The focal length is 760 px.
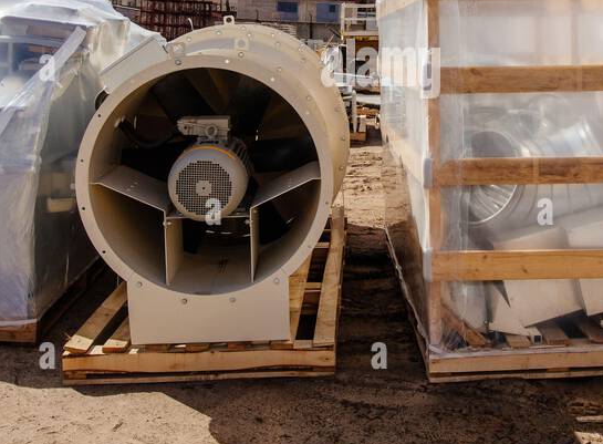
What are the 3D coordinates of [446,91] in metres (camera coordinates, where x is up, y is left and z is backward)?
(0.57, -0.64, -3.21)

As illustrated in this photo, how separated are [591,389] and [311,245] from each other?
1444 mm

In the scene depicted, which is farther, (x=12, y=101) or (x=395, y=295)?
(x=395, y=295)

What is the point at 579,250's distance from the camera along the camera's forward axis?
131 inches

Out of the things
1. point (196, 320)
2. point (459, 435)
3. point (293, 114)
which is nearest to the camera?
point (459, 435)

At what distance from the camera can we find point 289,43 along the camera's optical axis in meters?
4.69

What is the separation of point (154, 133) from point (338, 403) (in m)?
2.03

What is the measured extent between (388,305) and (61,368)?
6.08 feet

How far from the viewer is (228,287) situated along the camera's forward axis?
3.85 meters

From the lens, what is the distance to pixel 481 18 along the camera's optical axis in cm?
323

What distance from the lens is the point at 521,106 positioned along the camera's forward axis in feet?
11.0

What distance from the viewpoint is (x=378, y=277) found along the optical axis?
205 inches

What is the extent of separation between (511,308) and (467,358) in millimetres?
304

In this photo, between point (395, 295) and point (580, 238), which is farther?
point (395, 295)

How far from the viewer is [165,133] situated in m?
4.60

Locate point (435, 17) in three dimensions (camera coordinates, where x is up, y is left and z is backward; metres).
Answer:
(0.90, -0.59, -3.19)

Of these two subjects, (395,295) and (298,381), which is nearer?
(298,381)

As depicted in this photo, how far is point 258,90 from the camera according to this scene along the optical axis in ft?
15.8

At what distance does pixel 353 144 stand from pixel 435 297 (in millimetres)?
8068

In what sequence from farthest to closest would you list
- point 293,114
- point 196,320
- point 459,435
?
point 293,114
point 196,320
point 459,435

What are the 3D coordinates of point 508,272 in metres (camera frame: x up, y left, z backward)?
(-0.22, -0.93, -3.35)

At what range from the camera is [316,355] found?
12.0 ft

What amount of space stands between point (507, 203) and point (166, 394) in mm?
1777
